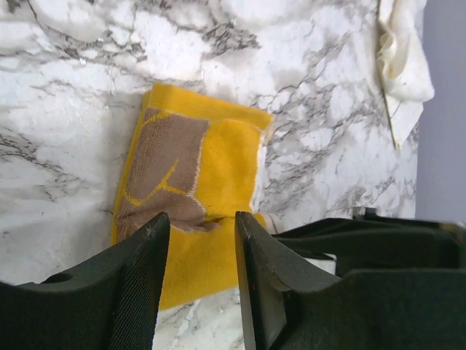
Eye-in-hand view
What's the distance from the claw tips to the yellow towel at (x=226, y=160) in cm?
10 cm.
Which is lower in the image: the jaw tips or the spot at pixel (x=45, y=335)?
The spot at pixel (x=45, y=335).
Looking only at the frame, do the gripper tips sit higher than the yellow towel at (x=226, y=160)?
No.
